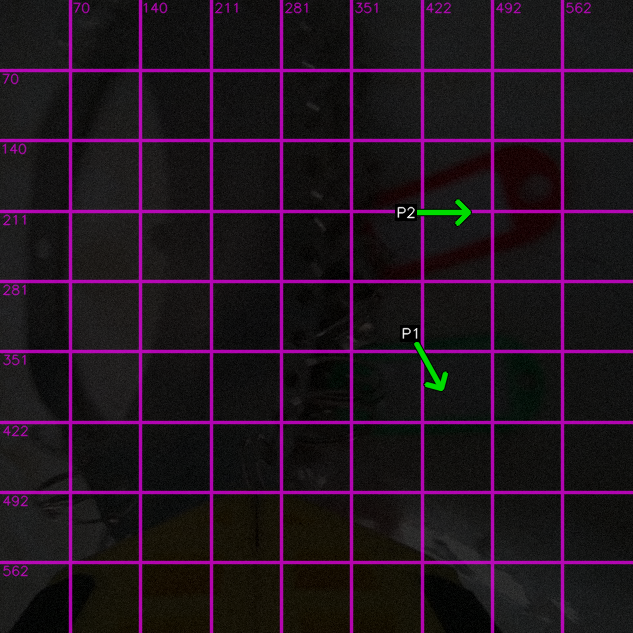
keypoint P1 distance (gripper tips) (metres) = 0.06
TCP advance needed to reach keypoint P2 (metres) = 0.05
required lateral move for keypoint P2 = right
